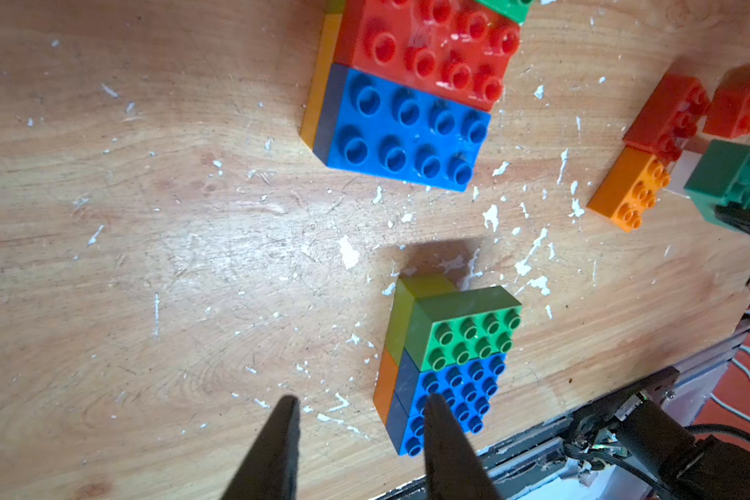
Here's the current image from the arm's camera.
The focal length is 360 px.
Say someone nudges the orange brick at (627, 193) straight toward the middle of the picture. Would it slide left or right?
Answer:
left
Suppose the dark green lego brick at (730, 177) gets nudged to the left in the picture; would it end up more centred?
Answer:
yes
